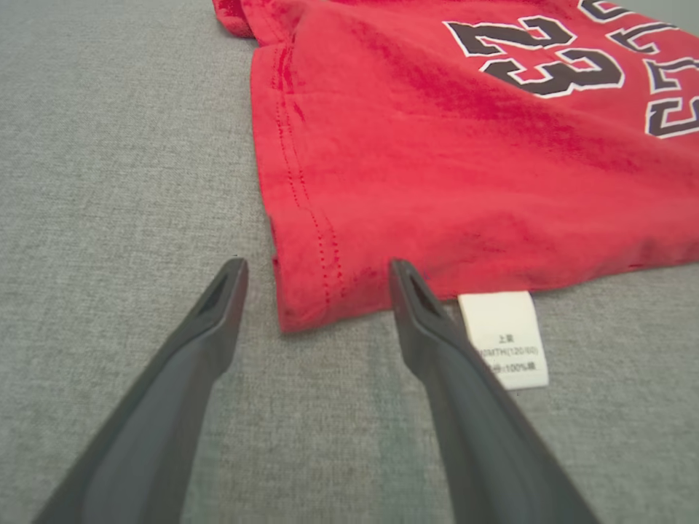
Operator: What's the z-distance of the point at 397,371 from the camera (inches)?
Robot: About 4.6 in.
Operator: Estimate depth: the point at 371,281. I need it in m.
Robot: 0.118 m.
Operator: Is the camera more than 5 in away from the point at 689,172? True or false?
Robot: True.
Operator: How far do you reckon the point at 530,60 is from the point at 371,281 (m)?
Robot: About 0.191 m.
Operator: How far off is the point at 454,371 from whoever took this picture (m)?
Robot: Roughly 0.072 m.
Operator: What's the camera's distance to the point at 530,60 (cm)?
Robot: Around 21.8 cm.
